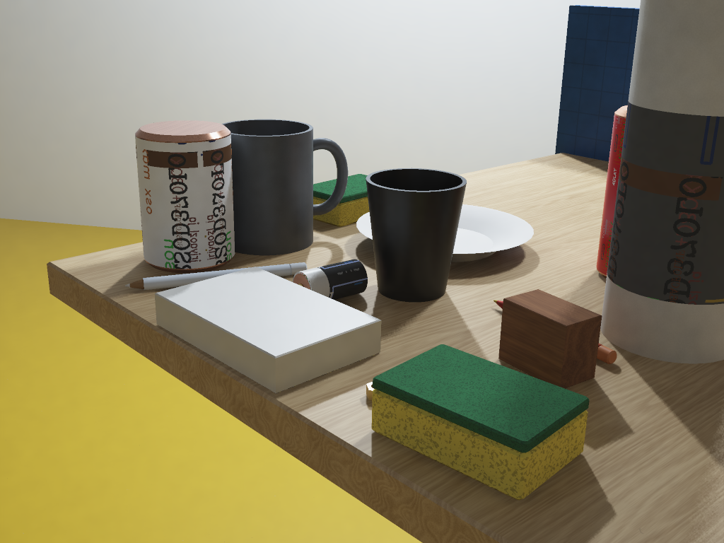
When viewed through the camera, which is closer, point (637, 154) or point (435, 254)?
point (637, 154)

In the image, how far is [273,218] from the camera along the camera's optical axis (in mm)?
707

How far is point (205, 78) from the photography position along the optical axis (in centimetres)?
315.6

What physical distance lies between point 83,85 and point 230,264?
9.318 feet

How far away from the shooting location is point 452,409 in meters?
0.406

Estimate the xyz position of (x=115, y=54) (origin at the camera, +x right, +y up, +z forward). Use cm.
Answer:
(-93.2, 82.0, 320.0)

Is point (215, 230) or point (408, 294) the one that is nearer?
point (408, 294)

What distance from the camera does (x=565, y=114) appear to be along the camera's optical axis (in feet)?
3.710

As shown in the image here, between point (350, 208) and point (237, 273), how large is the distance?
0.218 m

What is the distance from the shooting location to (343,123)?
10.168ft

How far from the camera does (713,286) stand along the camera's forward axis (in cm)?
51.6

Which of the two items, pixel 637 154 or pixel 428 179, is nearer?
pixel 637 154

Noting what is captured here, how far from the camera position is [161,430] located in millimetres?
1954

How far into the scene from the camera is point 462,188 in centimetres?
60.2

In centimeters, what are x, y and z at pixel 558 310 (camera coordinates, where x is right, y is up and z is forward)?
(11.7, -2.3, 50.4)

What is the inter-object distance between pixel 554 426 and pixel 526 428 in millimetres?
15

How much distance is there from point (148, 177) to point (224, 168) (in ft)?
0.190

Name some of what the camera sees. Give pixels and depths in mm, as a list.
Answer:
- can (186, 195): 647 mm
- mug (278, 184): 699 mm
